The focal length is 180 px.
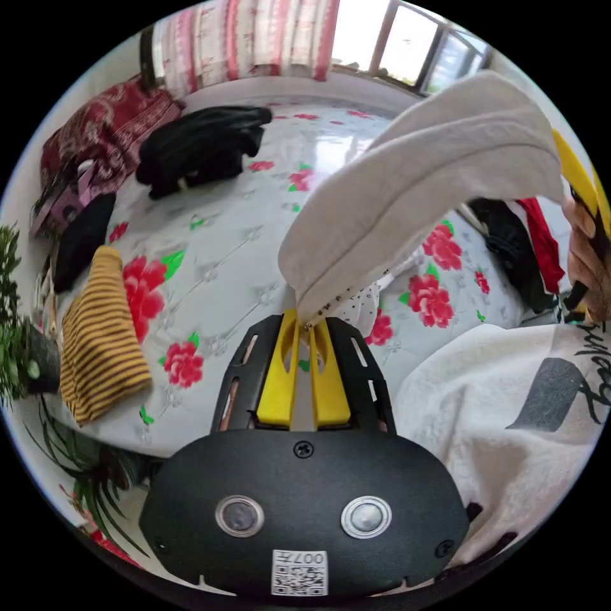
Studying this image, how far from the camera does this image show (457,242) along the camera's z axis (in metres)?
0.58

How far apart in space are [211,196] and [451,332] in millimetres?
918

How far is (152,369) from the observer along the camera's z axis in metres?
0.32

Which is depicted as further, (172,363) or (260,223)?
(260,223)

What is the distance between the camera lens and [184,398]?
0.32m

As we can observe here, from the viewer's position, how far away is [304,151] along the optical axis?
0.67m

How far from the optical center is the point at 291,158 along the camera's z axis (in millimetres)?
628

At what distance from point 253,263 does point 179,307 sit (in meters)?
0.22

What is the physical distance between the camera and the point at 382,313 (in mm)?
435

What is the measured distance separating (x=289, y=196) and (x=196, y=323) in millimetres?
486

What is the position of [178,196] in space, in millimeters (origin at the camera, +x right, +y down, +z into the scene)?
(-503, -438, 498)

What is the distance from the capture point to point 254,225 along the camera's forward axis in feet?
1.57

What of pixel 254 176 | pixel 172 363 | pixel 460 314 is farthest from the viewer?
pixel 254 176

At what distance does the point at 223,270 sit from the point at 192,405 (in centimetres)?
33.4

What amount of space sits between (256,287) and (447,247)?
2.353 ft

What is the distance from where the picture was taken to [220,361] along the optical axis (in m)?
0.36

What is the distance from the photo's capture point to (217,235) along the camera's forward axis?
0.46m

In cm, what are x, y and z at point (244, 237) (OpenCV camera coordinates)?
(-18.0, -20.5, 46.2)

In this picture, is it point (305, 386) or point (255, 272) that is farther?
point (255, 272)

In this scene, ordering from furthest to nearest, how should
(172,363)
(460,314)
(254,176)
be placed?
(254,176) → (460,314) → (172,363)

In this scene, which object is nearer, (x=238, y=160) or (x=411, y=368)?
(x=411, y=368)

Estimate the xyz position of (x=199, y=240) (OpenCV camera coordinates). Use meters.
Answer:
(-0.319, -0.203, 0.444)

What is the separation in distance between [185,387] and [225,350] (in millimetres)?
132
